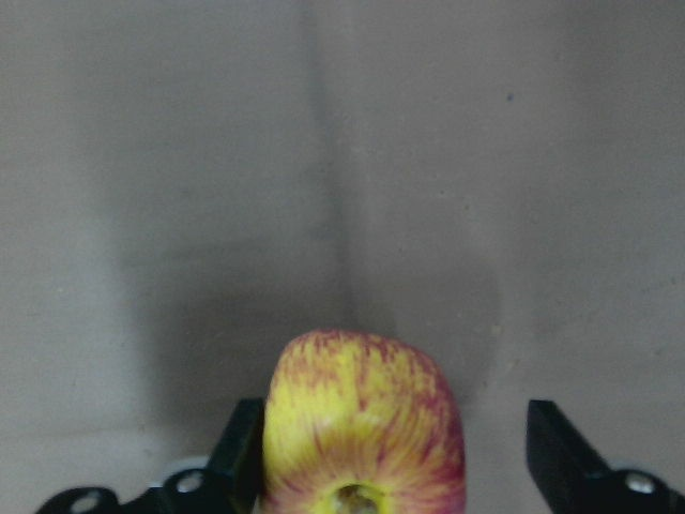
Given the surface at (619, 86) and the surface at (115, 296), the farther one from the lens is the surface at (115, 296).
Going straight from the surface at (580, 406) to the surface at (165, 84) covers 18.9 centimeters.
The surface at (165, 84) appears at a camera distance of 17.1 centimeters.
